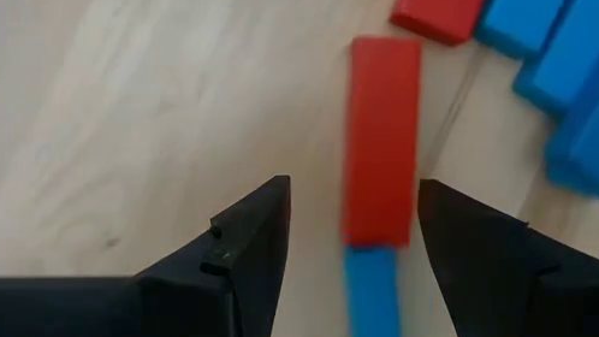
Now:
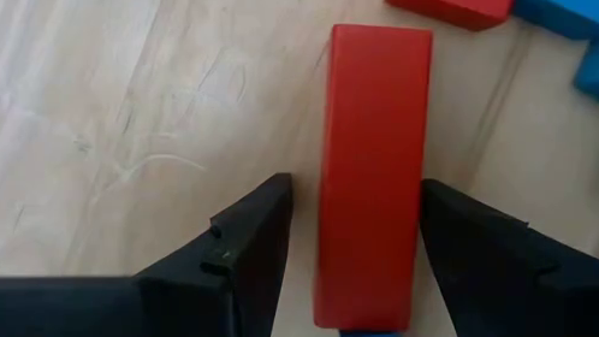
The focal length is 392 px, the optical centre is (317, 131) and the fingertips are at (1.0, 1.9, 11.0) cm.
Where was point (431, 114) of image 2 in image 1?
[419, 108]
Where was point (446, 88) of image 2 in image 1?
[427, 87]
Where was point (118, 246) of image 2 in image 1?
[178, 196]
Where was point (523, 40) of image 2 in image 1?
[480, 56]
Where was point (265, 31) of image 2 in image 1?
[302, 38]
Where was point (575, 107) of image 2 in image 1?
[511, 106]
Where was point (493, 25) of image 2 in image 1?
[461, 42]
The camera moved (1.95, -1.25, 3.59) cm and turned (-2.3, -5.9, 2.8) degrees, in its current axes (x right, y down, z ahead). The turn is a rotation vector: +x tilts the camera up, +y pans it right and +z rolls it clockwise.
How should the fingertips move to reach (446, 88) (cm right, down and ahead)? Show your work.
Same point in image 1: (427, 87)
Lens distortion: small
Corrected for the turn = (427, 87) rotated by (2.3, 5.9, -2.8) degrees = (470, 63)
Disparity in y = 63 - 88 = -25 px
Pixels from centre = 63 - 131 = -68 px
Depth = (focal length * move down - pixels from centre * move ahead) / disparity = (392 * (-1.25) - (-68) * 3.59) / (-25) = (-490 - (-244.12)) / (-25) = -245.88 / (-25) = 9.8 cm
Right of the camera = (x - centre x) * depth / focal length = (446 - 317) * 9.8 / 392 = 3.2 cm
Down from the camera = (y - centre y) * depth / focal length = (88 - 131) * 9.8 / 392 = -1.1 cm
Offset = (right, down, depth) - fingertips = (3.2, -1.1, 9.8) - (1.0, 1.9, 11.0) = (2.2, -3.0, -1.2) cm
Between the fingers? no
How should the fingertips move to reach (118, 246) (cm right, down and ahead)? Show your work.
Same point in image 1: (178, 196)
Lens distortion: small
Corrected for the turn = (178, 196) rotated by (2.3, 5.9, -2.8) degrees = (225, 184)
Disparity in x = 225 - 118 = 107 px
Pixels from centre = 225 - 317 = -92 px
Depth = (focal length * move right - pixels from centre * move ahead) / disparity = (392 * 1.95 - (-92) * 3.59) / 107 = (764.4 - (-330.28)) / 107 = 1094.68 / 107 = 10.2 cm
Right of the camera = (x - centre x) * depth / focal length = (118 - 317) * 10.2 / 392 = -5.2 cm
Down from the camera = (y - centre y) * depth / focal length = (246 - 131) * 10.2 / 392 = 3.0 cm
Offset = (right, down, depth) - fingertips = (-5.2, 3.0, 10.2) - (1.0, 1.9, 11.0) = (-6.2, 1.1, -0.8) cm
Between the fingers? no
